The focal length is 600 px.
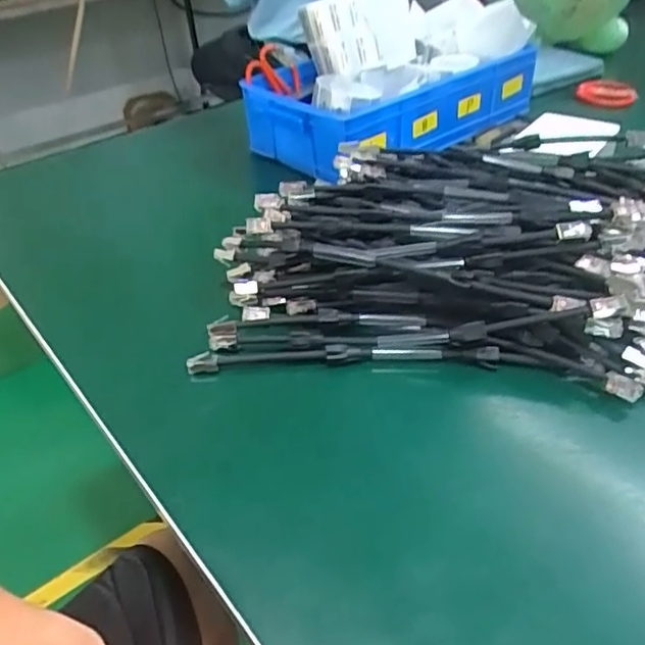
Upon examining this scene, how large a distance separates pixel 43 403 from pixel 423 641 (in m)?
1.58

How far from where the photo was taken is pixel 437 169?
538mm

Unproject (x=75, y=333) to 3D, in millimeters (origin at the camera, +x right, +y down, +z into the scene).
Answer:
(-570, 25, 1383)

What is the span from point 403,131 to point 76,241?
814mm

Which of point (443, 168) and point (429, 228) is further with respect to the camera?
point (443, 168)

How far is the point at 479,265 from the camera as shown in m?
0.44

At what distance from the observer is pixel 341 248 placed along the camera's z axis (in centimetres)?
48.0

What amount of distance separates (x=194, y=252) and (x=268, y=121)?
561 millimetres

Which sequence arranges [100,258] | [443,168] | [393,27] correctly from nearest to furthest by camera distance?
[443,168] → [393,27] → [100,258]

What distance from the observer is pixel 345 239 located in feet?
1.58

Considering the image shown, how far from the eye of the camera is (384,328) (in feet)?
1.54

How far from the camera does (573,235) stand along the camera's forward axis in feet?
1.40

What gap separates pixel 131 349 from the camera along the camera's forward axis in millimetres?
1416

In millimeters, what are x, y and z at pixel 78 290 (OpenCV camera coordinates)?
(-543, -71, 1335)

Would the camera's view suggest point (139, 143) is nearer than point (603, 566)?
No

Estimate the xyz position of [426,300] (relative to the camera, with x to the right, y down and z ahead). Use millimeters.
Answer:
(80, -17, 463)

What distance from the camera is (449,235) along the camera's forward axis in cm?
44.8

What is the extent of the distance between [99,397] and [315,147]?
100.8 cm

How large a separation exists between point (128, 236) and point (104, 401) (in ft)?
1.60

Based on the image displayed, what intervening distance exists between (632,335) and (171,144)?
0.80 metres

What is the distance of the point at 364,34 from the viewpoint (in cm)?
74.5

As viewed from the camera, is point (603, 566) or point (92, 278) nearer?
point (603, 566)

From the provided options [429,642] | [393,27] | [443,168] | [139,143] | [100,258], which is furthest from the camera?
[100,258]
